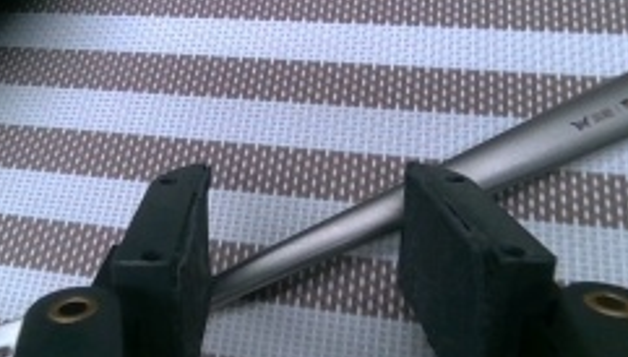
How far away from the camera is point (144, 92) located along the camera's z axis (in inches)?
5.21

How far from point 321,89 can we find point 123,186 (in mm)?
50

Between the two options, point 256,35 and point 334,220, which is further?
point 256,35

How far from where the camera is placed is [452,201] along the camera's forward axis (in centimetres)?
8.1

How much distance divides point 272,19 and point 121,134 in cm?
4.6

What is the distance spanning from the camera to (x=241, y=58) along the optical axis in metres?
0.13

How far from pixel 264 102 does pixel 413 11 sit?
0.04 metres

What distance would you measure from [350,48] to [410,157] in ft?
0.10

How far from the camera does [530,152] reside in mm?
115

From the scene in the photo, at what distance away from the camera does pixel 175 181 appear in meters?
0.09

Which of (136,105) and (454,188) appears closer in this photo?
(454,188)

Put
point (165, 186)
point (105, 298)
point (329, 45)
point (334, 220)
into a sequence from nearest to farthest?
point (105, 298)
point (165, 186)
point (334, 220)
point (329, 45)

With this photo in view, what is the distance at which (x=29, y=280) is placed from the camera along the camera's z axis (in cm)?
11.6

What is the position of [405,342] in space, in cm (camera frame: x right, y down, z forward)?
(1.7, 3.0, 10.7)

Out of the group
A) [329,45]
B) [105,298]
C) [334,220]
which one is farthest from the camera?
[329,45]

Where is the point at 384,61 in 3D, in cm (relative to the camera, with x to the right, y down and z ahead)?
(1.6, -2.7, 13.1)

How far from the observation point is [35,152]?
0.13 meters

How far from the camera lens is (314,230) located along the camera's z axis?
11.3 cm

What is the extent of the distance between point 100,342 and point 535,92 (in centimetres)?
10.3

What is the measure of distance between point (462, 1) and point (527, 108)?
3.1 centimetres

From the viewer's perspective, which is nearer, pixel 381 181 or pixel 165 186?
pixel 165 186

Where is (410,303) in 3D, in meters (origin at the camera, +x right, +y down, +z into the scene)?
(0.018, 0.023, 0.108)

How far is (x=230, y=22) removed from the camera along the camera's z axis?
0.14 metres
